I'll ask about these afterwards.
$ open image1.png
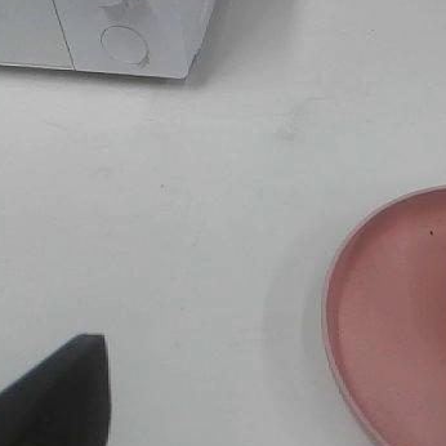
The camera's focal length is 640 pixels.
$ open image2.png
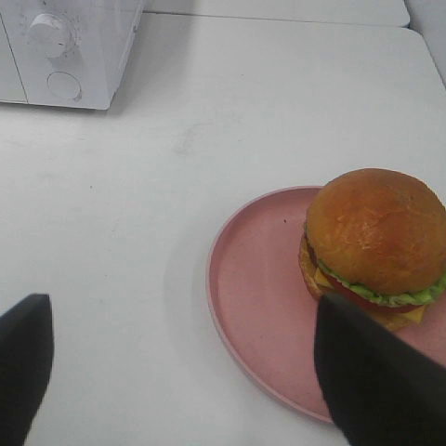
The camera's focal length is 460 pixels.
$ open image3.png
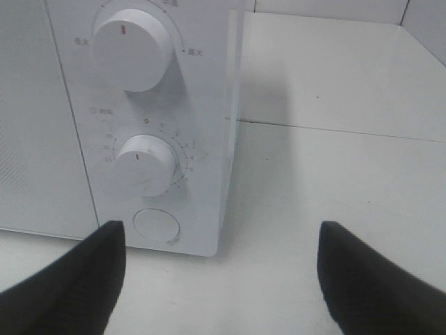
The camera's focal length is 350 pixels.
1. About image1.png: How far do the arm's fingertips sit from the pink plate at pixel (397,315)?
The gap between the jaw tips and the pink plate at pixel (397,315) is about 275mm.
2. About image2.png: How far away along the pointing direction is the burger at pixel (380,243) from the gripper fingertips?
Moving straight along its axis, the tool tip reaches the level of the burger at pixel (380,243) after 172mm.
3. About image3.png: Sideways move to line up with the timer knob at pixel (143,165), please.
The lateral offset of the timer knob at pixel (143,165) from the gripper fingertips is 45mm left.
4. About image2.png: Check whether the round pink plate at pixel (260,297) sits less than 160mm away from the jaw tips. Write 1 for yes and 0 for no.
0
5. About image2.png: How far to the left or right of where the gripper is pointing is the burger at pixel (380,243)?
The left-right offset of the burger at pixel (380,243) with respect to the end effector is 130mm right.
